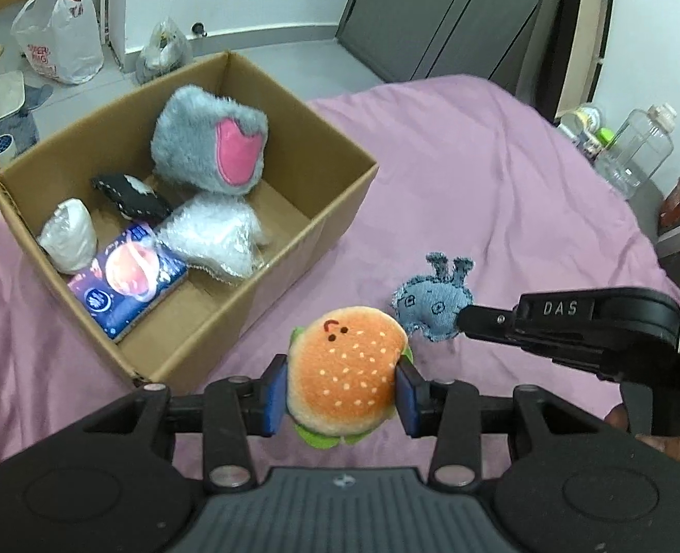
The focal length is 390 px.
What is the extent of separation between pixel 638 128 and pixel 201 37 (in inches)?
50.18

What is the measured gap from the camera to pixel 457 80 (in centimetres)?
53.7

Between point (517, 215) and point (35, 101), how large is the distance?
1.295 m

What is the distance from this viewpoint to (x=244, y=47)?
120.7 cm

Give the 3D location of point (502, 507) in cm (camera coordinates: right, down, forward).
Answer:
(2.6, 3.7, 5.0)

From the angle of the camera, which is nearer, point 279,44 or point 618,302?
point 618,302

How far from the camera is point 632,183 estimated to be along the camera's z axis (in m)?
0.595

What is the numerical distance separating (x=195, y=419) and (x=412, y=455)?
198 millimetres

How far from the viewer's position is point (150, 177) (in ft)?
0.921

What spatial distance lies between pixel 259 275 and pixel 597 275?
1.385 ft

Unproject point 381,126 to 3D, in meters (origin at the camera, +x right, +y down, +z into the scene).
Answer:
(0.047, -0.171, 0.412)

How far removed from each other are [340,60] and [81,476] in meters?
1.592

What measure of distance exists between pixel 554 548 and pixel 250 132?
252 mm

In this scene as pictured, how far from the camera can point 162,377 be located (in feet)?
0.472

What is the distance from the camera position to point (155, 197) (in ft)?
0.780

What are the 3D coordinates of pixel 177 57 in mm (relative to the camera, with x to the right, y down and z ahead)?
(-485, -649, 931)

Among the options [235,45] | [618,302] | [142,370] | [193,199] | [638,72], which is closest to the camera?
[618,302]

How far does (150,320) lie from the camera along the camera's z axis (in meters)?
0.230

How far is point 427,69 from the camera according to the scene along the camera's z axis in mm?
1214

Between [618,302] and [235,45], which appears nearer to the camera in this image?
[618,302]

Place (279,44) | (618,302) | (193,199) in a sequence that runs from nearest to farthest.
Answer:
(618,302) → (193,199) → (279,44)

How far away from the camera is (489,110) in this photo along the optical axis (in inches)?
19.48
